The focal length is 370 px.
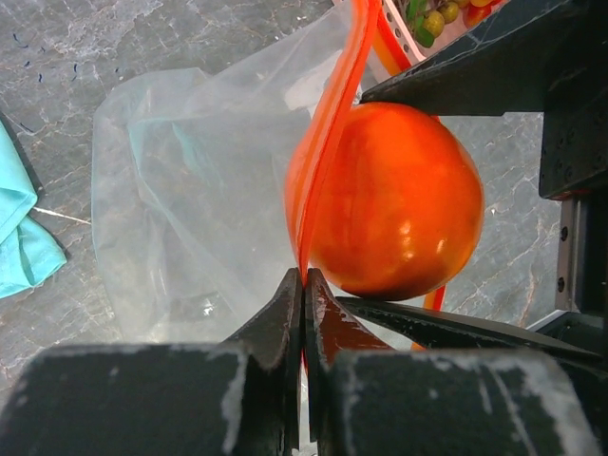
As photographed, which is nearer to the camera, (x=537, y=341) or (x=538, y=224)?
(x=537, y=341)

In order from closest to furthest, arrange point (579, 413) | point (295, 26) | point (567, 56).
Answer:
point (579, 413) < point (567, 56) < point (295, 26)

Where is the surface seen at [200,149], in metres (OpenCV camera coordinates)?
(-0.099, -0.071, 0.338)

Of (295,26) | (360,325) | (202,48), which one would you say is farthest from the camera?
(295,26)

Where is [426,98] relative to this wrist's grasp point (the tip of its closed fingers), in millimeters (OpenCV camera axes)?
(51, -73, 4)

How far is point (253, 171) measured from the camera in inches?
13.86

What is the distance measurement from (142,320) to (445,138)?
29.5cm

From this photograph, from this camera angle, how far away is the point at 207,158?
34.0 centimetres

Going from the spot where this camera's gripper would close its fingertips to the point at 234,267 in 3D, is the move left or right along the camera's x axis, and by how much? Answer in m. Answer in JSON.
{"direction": "left", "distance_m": 0.069}

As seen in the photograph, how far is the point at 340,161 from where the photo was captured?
0.138m

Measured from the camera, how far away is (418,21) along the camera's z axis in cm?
36.5

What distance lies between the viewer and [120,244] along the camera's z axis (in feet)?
1.048

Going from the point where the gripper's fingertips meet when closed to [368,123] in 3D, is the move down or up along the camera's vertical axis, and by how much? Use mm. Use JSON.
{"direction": "up", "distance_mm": 58}

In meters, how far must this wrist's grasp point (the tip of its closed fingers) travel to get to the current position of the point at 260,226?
0.212

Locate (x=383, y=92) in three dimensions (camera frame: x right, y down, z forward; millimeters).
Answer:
(31, -57, 156)

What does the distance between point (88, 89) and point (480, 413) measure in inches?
14.56

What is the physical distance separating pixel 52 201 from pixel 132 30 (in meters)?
0.162

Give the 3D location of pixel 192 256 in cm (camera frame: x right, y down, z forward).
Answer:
(-10.7, 2.6, 33.7)

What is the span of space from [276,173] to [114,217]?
0.489ft

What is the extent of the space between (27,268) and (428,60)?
0.321m

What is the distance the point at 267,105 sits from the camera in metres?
0.349

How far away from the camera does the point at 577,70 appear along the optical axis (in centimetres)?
12.8

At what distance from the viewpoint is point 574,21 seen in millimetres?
104

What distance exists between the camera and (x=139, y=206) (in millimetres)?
323

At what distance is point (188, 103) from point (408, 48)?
19.8cm

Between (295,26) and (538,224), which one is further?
(538,224)

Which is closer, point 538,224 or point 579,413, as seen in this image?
point 579,413
